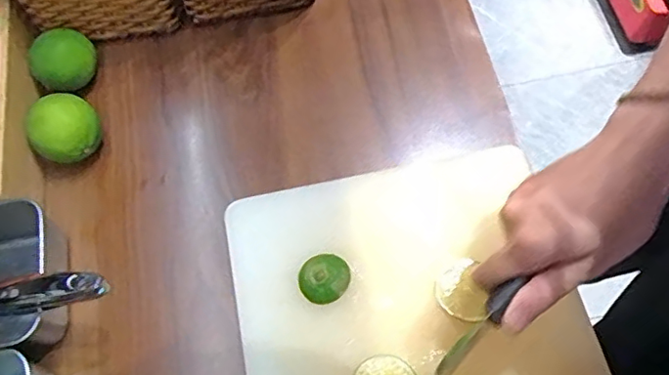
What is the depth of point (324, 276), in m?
0.42
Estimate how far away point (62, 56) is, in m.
0.47
